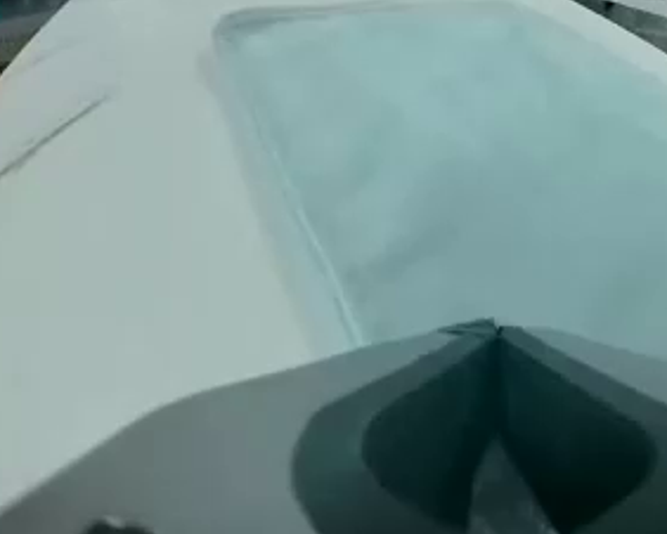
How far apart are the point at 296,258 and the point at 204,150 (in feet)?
0.279

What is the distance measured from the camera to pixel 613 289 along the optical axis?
0.118 metres

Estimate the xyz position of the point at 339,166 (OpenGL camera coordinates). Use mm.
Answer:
(1, 46, -170)

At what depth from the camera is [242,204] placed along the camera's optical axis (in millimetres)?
164

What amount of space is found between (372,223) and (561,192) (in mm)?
91

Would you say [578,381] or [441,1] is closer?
[578,381]

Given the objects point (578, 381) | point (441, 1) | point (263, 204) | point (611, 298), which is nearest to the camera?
point (578, 381)

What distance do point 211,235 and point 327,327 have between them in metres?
0.062

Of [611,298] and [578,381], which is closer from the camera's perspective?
[578,381]

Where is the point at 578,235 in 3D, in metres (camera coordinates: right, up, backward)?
(0.102, 0.009, -0.129)

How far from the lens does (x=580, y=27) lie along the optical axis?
0.290m

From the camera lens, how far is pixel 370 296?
0.132 metres

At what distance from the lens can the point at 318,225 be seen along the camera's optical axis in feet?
0.499

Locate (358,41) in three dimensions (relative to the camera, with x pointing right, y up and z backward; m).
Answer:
(0.008, 0.172, -0.249)

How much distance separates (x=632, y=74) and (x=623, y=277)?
0.261 metres

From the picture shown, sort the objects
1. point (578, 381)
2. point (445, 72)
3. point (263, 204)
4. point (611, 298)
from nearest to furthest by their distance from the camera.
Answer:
1. point (578, 381)
2. point (611, 298)
3. point (263, 204)
4. point (445, 72)

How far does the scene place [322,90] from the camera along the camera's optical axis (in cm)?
20.7

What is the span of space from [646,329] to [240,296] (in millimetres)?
156

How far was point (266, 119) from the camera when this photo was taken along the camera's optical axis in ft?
0.638

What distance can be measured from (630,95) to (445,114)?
178 mm

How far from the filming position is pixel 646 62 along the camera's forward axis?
23.6 cm

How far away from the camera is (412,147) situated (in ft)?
0.563

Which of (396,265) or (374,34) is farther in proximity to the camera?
(374,34)
